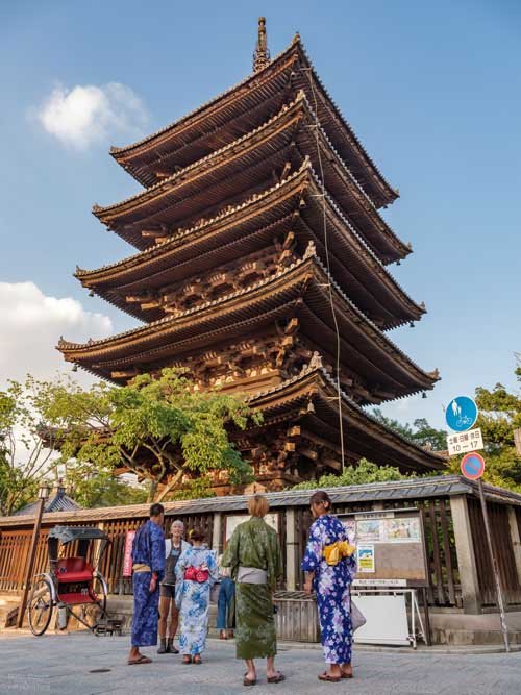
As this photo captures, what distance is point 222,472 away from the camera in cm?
1464

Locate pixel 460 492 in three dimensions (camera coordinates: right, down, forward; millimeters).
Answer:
(2724, 1977, 6973)

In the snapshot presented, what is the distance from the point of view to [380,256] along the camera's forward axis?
2312 cm

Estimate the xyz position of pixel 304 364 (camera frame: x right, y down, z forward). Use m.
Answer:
(1.39, 0.52, 16.08)

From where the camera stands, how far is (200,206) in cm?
1988

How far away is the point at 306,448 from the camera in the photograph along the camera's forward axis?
14164mm

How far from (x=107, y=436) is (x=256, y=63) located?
1849 centimetres

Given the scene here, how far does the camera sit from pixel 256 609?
429 cm

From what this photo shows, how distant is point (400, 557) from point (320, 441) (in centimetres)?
759

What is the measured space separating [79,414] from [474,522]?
9.75m

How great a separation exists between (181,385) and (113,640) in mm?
7185

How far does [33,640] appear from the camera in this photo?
7910 millimetres

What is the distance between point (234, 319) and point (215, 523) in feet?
24.7

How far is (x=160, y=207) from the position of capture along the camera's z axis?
20.2 metres

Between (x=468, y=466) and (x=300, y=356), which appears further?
(x=300, y=356)

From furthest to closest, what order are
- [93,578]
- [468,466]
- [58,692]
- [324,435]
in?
[324,435]
[93,578]
[468,466]
[58,692]

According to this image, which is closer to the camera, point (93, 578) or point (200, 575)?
point (200, 575)

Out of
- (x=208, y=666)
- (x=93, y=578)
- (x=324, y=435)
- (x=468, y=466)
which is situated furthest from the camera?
(x=324, y=435)

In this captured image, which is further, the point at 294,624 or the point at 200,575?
the point at 294,624

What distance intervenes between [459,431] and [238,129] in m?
16.9

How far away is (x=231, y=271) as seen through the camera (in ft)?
59.3

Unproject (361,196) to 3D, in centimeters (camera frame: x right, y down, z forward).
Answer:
(380, -572, 1933)

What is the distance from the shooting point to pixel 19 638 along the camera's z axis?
848 cm
